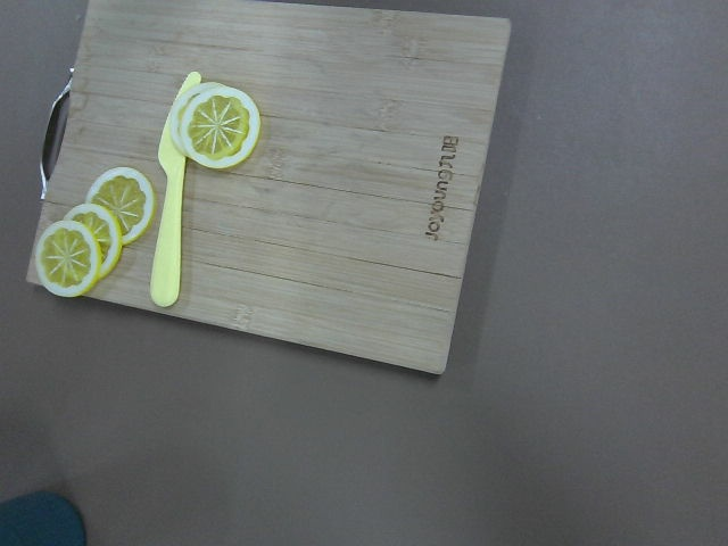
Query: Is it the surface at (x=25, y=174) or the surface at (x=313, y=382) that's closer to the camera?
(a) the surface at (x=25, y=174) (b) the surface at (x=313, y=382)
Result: b
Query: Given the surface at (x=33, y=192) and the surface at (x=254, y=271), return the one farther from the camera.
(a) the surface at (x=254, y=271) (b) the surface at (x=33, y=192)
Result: b
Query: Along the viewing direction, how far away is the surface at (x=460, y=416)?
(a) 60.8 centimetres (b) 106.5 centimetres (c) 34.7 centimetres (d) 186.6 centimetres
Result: c
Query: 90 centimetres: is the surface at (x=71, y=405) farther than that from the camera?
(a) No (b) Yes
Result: a
